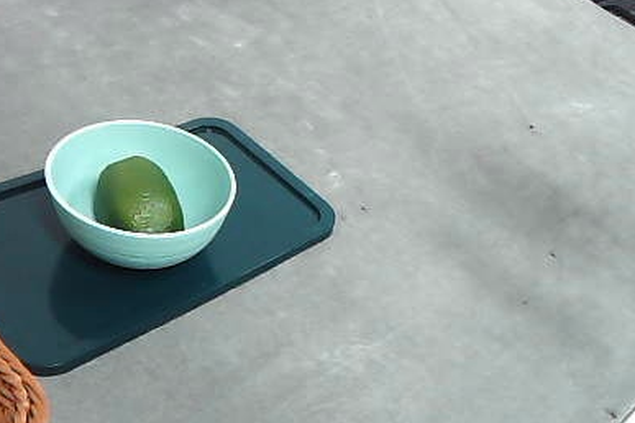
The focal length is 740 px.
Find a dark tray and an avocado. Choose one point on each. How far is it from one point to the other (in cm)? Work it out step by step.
Dark tray: at (59, 305), depth ≈ 47.6 cm
Avocado: at (135, 199), depth ≈ 49.8 cm
Gap across the image ≈ 8.3 cm
Depth gap = 49.8 − 47.6 = 2.2 cm
Straight-line distance = √(gap across the image² + depth gap²) = √(8.3² + 2.2²) = 8.6 cm
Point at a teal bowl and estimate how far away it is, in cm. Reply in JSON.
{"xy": [201, 177], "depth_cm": 53.7}
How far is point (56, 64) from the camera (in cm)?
66.9
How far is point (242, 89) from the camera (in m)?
0.705
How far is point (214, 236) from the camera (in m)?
0.553
